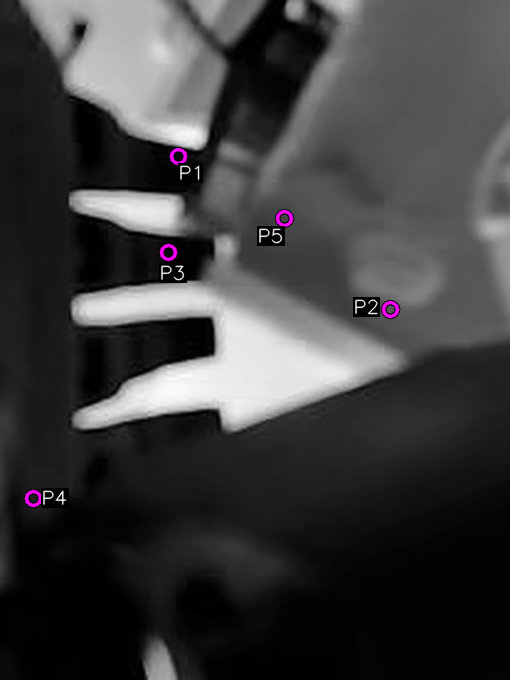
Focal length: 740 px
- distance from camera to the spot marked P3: 12.8cm
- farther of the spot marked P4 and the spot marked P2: the spot marked P2
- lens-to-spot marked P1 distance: 13.4cm
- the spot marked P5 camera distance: 12.6cm
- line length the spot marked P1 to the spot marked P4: 8.5cm
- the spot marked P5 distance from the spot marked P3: 2.1cm
